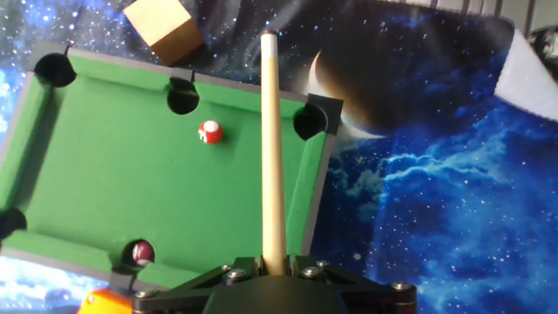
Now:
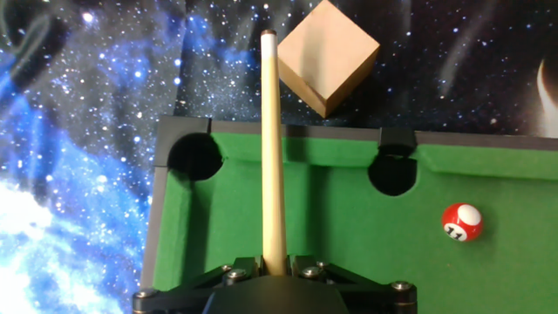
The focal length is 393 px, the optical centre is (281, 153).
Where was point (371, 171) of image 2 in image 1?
[170, 97]
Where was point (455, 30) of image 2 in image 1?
[267, 22]
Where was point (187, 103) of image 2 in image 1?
[75, 43]
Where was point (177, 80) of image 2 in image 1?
[72, 26]
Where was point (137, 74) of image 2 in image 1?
[45, 18]
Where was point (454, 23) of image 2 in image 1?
[267, 18]
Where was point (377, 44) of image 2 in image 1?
[189, 17]
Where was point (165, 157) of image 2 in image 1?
[33, 66]
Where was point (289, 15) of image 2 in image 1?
out of view
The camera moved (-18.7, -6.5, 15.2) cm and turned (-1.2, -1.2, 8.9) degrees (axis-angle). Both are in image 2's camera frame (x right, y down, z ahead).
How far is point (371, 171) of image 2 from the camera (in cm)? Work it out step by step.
In image 1: (170, 97)
Lens distortion: small
Without the rotation = (170, 97) rotated by (1.2, 1.2, -8.9) degrees = (171, 106)
Parallax in x = 171 − 371 = -200 px
Pixels from centre = 171 − 281 = -110 px
Depth = (focal length × move right − pixels from centre × move ahead) / parallax = (393 × (-18.7) − (-110) × 15.2) / (-200) = (-7349.1 − (-1672)) / (-200) = -5677.1 / (-200) = 28.4 cm
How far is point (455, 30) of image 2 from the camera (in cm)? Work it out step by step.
In image 1: (267, 22)
Lens distortion: small
Without the rotation = (267, 22) rotated by (1.2, 1.2, -8.9) degrees = (254, 16)
Parallax in x = 254 − 455 = -201 px
Pixels from centre = 254 − 281 = -27 px
Depth = (focal length × move right − pixels from centre × move ahead) / parallax = (393 × (-18.7) − (-27) × 15.2) / (-201) = (-7349.1 − (-410.4)) / (-201) = -6938.7 / (-201) = 34.5 cm
